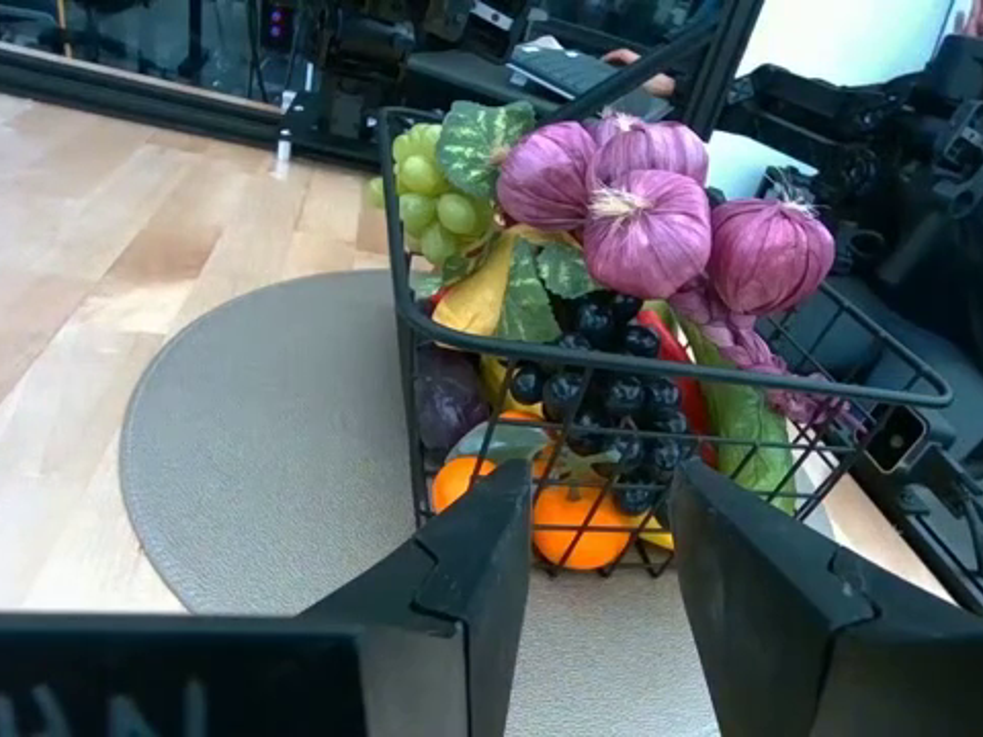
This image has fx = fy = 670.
forward TCP travel left to the orange located at (580, 521) (millimetres):
156
